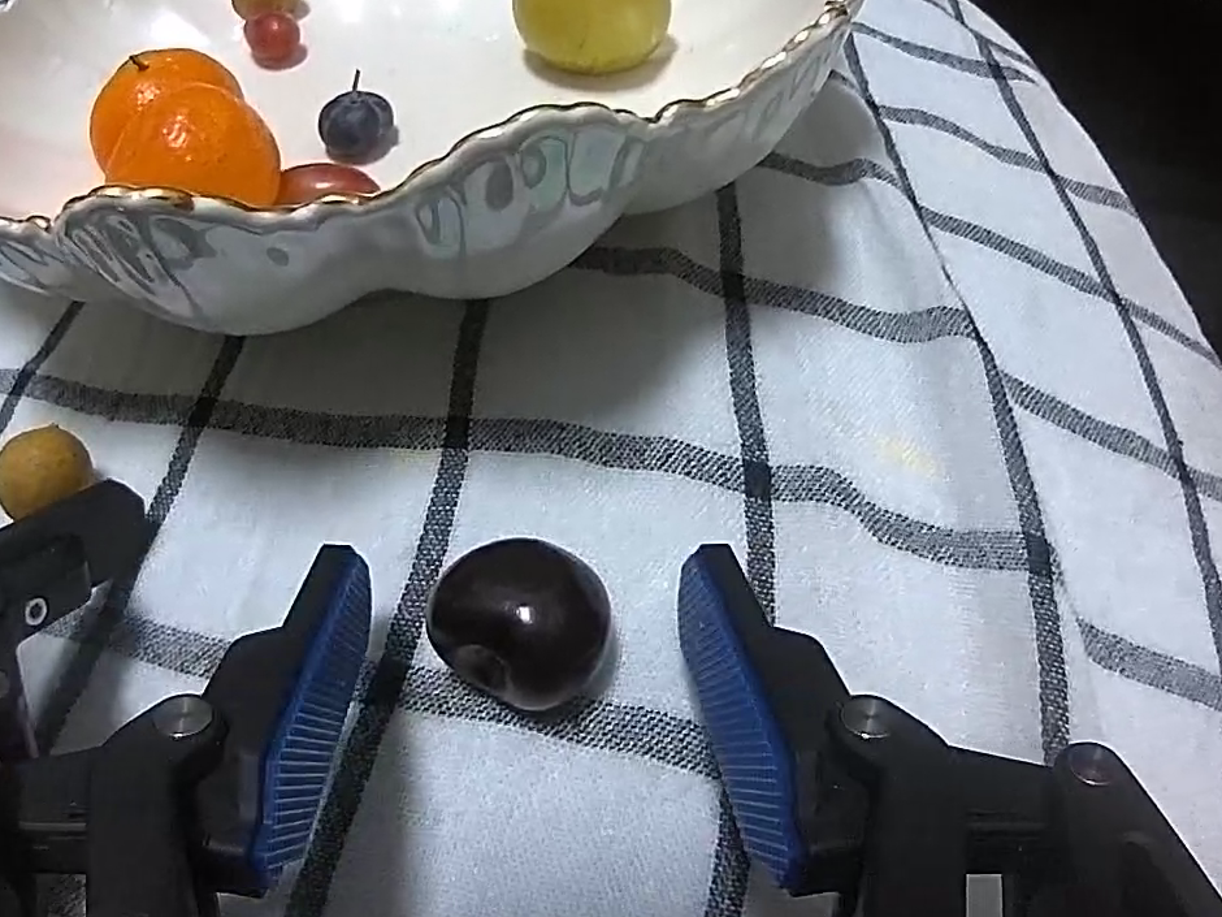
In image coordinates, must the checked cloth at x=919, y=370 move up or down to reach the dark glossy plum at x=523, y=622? down
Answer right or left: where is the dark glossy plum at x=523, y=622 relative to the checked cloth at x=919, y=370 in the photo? left
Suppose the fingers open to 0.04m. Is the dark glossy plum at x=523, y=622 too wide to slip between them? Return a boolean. false
